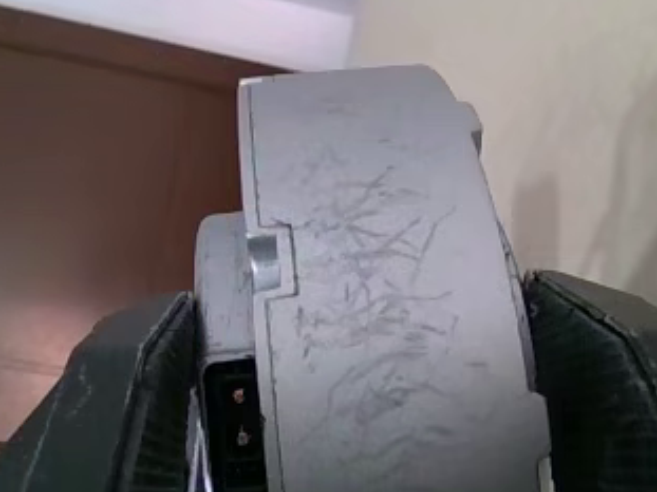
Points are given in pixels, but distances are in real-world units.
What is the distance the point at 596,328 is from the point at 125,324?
0.155 feet

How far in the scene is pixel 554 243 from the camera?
0.273m

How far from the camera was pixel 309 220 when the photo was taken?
93 mm

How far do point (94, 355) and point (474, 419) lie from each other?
38 millimetres

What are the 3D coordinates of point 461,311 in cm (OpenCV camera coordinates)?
(1.4, 0.7, 8.8)

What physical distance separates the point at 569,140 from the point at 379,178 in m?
0.197

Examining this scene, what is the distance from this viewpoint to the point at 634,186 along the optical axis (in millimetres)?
233

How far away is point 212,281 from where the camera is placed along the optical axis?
0.100m

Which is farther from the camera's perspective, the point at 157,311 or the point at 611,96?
the point at 611,96

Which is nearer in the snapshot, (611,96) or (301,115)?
(301,115)

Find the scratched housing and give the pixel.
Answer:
(391,406)

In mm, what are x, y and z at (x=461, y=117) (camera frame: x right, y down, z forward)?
(17, -16, 106)

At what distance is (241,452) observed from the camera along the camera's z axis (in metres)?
0.089

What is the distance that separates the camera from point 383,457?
8.4 centimetres

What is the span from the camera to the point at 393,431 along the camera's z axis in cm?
8.4

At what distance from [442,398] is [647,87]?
17.8cm

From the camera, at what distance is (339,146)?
0.102m
